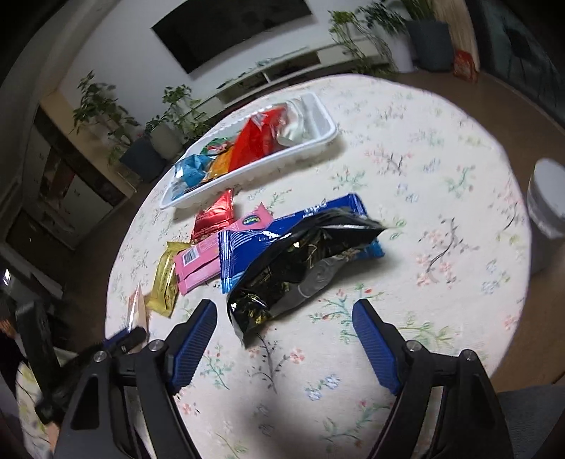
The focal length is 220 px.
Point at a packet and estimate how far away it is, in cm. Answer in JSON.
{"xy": [304, 258], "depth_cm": 12.8}
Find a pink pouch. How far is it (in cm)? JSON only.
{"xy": [189, 262], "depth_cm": 20.5}
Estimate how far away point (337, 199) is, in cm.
17.1
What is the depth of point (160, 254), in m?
0.264
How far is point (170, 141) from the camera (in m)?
1.716
